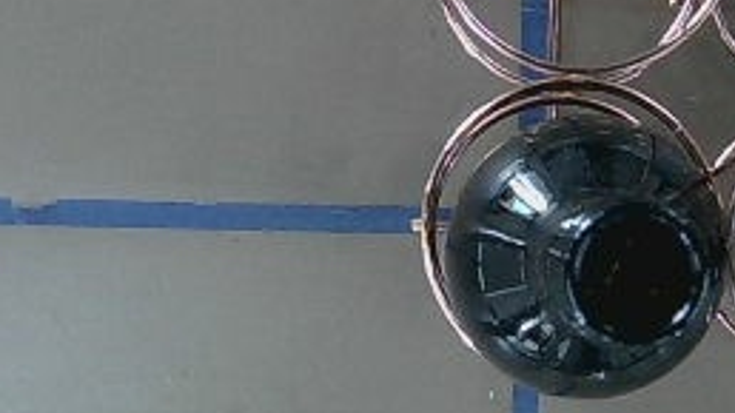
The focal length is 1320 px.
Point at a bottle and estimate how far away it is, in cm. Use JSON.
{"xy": [588, 226], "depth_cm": 23.1}
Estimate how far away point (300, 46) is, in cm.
47.7
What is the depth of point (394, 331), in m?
0.487
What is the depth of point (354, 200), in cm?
48.2
